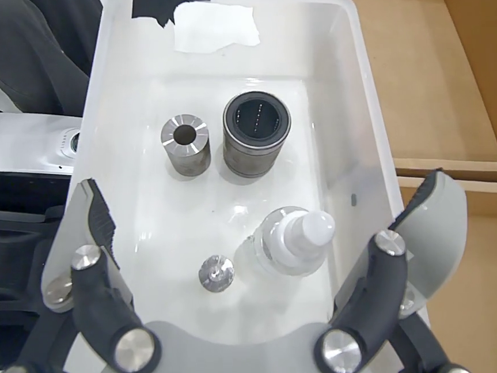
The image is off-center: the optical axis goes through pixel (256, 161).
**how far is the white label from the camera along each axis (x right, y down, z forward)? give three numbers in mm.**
(-30, -122, 243)

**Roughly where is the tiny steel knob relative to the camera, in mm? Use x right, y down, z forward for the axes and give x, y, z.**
(-23, 74, 189)

